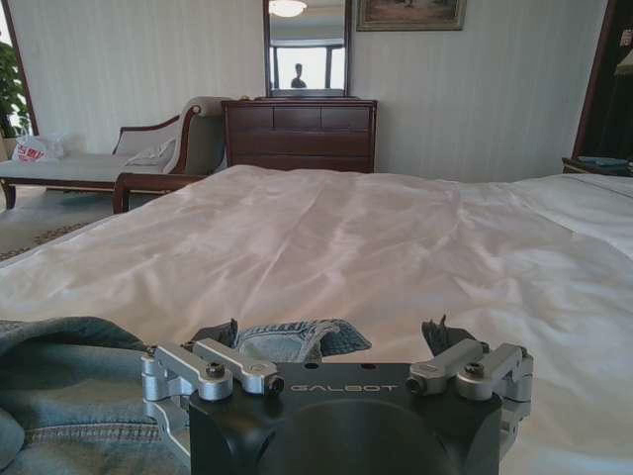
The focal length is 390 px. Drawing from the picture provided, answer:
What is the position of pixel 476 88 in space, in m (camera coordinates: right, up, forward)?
(1.304, 1.195, 3.041)

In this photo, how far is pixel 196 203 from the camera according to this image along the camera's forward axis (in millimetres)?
1034

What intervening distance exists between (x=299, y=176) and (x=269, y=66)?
2.235m

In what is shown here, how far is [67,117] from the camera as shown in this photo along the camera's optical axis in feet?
11.937

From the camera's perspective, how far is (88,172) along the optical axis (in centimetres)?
300.7

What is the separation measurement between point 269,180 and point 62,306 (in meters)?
0.839

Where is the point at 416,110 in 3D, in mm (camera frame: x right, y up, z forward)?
(864, 1060, 3164)

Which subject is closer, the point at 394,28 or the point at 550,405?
the point at 550,405

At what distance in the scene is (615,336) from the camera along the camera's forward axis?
456 millimetres

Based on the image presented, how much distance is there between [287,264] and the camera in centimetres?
65.2

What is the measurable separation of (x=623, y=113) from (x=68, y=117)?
15.257 ft

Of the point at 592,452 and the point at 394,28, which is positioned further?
the point at 394,28

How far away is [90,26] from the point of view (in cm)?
333.4

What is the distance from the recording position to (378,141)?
10.799ft

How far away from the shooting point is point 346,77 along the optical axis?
312.7cm

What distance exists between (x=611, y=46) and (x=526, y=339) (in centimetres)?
323.9

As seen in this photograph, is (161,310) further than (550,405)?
Yes

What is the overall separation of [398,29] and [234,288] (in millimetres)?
3058

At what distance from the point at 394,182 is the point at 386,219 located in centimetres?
42.2

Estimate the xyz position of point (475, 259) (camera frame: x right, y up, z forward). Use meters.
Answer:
(0.298, -0.037, 0.702)

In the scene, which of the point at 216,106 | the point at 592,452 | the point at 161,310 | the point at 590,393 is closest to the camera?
the point at 592,452

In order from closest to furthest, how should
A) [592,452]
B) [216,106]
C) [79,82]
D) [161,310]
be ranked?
[592,452]
[161,310]
[216,106]
[79,82]

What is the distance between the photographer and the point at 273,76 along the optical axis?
3214 mm
